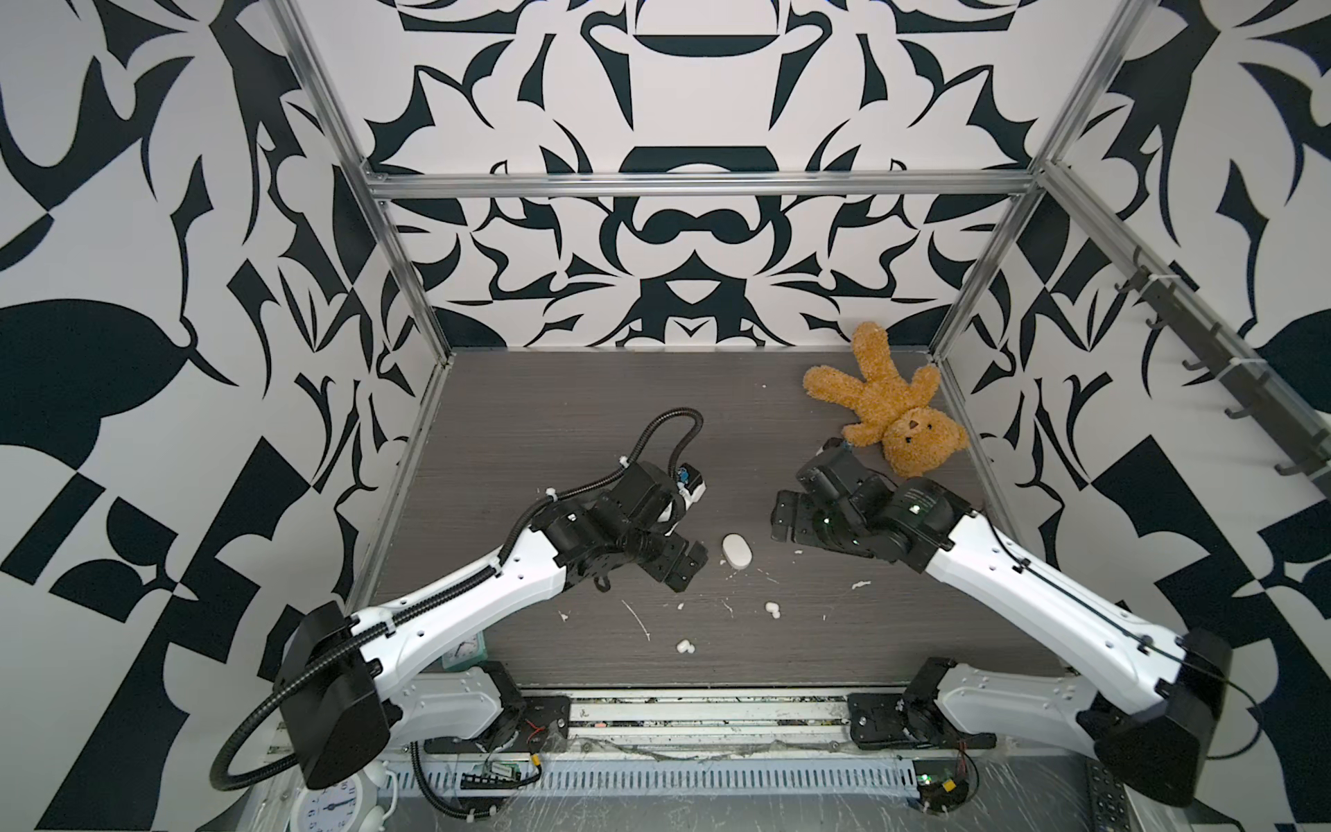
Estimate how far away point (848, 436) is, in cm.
105.8
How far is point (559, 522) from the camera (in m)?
0.548
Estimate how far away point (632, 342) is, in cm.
127.1
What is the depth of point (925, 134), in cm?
90.5
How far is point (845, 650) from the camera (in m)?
0.828
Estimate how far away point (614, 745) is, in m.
0.742
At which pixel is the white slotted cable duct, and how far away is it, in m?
(828, 776), 0.723 m
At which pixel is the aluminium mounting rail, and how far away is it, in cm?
(647, 720), 76.5 cm
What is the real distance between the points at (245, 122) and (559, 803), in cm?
99.8
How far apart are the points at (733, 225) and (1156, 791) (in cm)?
94.5
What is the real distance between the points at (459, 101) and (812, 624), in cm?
102.7
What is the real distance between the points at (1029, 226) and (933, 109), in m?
0.320
